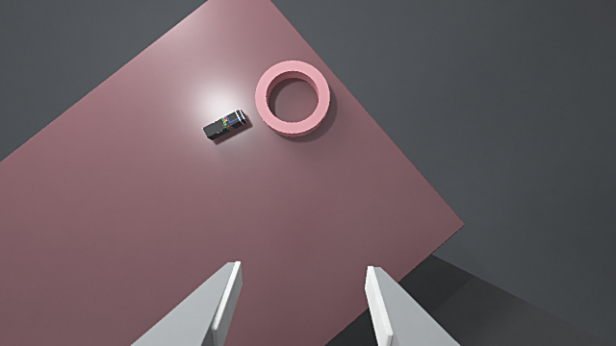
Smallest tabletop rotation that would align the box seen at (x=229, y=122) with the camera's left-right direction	28 deg
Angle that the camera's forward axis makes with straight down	4 deg
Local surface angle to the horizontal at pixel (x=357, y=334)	90 deg
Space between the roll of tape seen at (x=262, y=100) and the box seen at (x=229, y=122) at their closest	2.1 cm
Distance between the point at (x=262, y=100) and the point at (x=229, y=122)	5.6 cm
